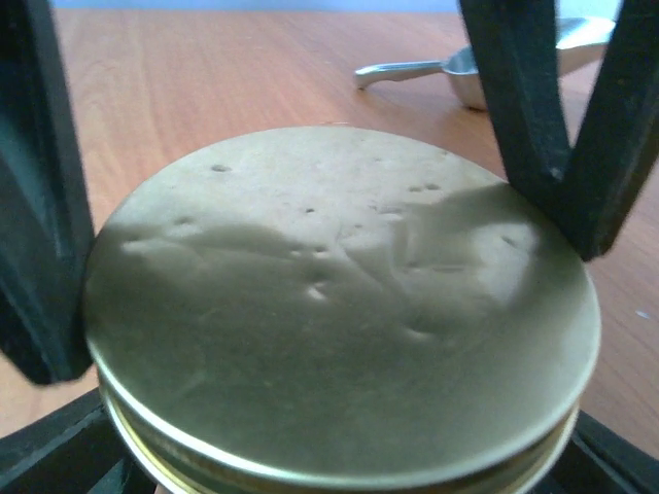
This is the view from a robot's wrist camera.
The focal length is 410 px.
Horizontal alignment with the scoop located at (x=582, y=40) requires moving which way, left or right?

Right

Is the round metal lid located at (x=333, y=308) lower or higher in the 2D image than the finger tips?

Higher

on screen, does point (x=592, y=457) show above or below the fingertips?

Below

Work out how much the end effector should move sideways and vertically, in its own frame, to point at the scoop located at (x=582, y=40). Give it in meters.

0.150 m to the right; 0.080 m up

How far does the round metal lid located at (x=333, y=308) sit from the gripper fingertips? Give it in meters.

0.044 m

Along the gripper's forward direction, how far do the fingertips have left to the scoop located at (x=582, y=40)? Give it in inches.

8.2 in

